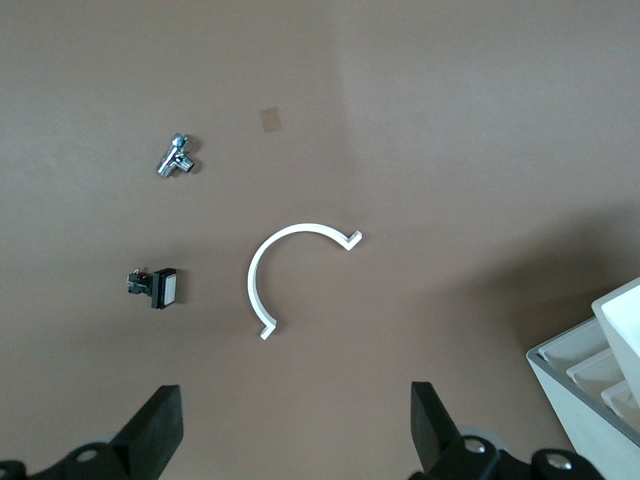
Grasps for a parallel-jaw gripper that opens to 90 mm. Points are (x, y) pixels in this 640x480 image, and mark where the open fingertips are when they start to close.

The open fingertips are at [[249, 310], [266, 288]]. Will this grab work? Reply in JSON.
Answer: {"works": true}

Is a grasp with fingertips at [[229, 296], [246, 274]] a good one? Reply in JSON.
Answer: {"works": false, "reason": "finger_hits_object"}

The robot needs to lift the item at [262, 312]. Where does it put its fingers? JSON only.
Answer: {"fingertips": [[258, 237], [274, 251]]}

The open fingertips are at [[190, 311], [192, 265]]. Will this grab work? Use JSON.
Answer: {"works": false, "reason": "misses"}

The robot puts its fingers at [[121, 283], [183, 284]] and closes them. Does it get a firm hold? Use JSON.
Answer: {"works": true}

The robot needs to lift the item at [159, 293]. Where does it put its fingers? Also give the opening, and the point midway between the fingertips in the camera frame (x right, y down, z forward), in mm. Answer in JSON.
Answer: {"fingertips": [[154, 315], [156, 253]], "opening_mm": 90, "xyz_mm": [-231, 56, 532]}

